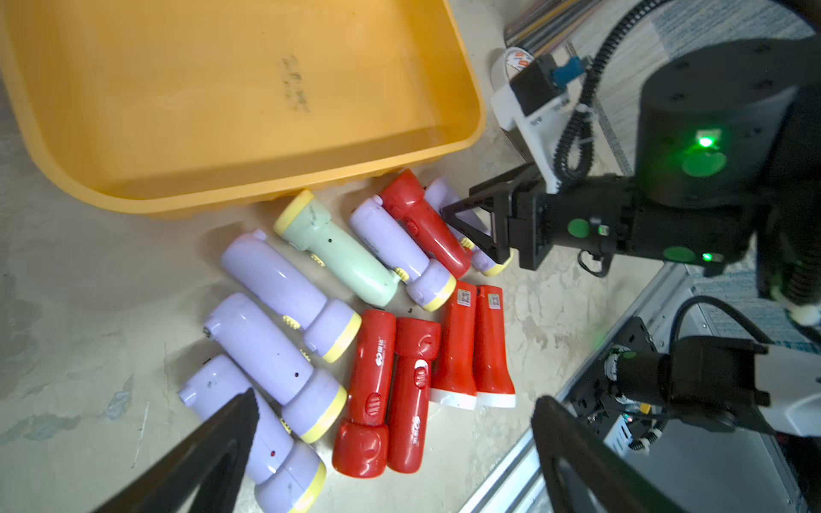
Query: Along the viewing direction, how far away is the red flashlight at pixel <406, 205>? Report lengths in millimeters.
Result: 288 mm
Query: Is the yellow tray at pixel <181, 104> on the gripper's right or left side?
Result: left
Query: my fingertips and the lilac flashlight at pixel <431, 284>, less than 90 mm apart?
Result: no
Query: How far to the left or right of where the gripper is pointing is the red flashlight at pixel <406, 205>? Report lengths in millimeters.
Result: 8 mm right
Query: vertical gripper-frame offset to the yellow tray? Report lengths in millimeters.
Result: 81 mm up
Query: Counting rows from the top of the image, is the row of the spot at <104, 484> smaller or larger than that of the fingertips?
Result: larger
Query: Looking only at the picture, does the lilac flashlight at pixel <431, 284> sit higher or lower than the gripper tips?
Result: higher
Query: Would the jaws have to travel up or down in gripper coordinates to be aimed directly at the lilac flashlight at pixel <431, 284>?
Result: down
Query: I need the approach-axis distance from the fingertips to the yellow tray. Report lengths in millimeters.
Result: 214 mm
